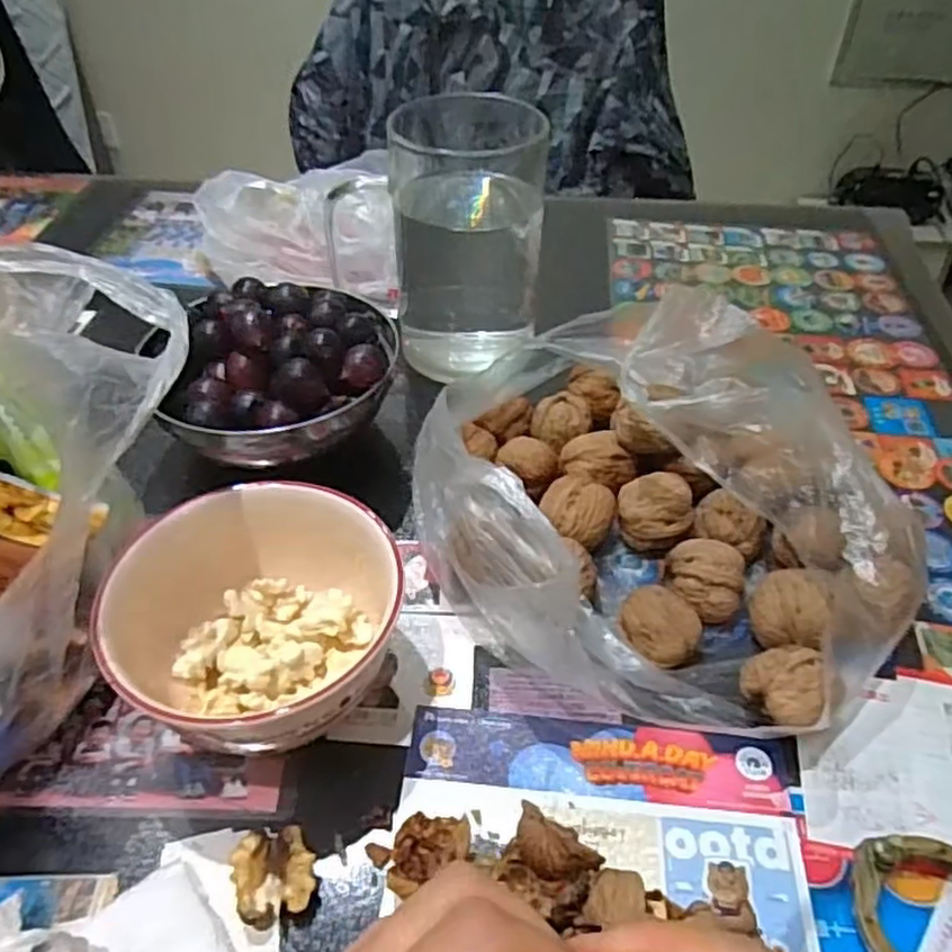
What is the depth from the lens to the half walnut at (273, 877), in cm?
27.6
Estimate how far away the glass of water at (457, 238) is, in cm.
46.9
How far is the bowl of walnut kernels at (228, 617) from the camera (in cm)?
32.5
